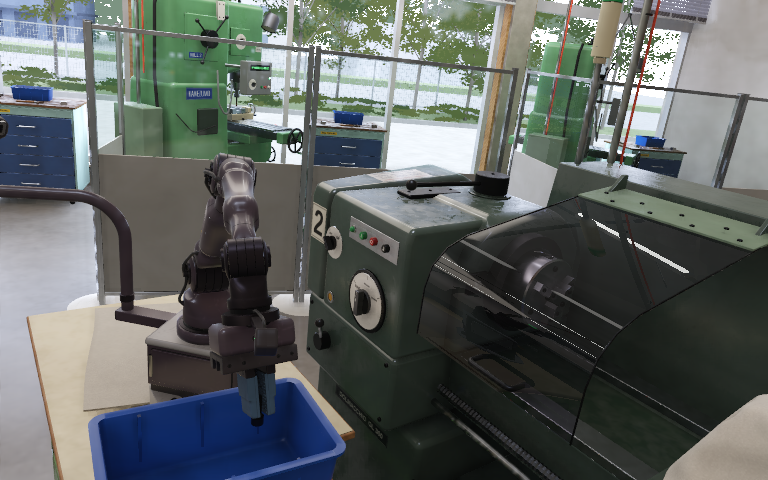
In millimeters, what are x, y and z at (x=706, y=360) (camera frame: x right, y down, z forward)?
(874, 327, 1558)

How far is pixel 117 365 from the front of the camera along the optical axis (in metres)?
1.378

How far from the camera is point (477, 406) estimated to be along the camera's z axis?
1.555 m

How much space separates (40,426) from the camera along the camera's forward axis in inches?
94.99

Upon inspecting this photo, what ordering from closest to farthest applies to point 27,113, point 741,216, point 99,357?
point 99,357
point 741,216
point 27,113

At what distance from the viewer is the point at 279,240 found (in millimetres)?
3623

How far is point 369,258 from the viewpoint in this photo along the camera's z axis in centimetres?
153.6

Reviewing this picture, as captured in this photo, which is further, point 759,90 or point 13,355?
point 759,90

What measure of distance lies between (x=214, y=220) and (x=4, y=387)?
89.58 inches

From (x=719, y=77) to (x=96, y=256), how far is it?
7.103m

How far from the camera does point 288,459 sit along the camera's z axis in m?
0.840

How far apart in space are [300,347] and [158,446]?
8.233 feet

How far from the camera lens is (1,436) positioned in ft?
7.651

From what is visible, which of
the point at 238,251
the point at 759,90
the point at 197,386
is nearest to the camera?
the point at 238,251

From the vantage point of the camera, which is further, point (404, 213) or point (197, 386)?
point (404, 213)

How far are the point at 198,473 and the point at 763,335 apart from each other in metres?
1.383

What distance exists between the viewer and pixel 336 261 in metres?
1.684

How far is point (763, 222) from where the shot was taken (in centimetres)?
146.1

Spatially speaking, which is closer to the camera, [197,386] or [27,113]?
[197,386]

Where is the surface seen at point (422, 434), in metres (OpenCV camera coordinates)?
(0.106, 0.536, 1.584)

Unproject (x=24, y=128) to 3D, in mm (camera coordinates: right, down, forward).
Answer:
(-3051, -946, 4880)

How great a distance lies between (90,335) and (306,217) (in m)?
2.161

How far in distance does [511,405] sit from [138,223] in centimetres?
265.9
